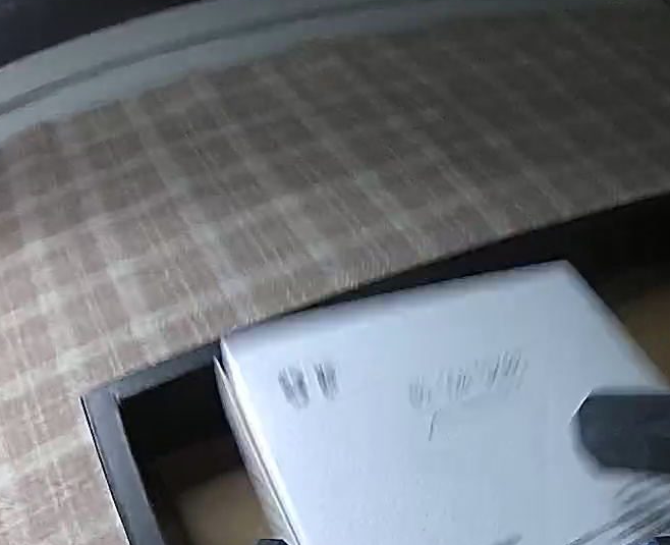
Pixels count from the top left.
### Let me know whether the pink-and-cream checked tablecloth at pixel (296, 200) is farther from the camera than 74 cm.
nope

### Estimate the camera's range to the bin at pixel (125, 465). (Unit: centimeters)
approx. 20.7 cm

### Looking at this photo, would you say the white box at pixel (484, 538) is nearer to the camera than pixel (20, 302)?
yep

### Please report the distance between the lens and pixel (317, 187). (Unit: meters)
approx. 0.370 m

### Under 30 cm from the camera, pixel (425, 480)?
yep

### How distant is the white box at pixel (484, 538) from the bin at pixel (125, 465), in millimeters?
approx. 140 mm

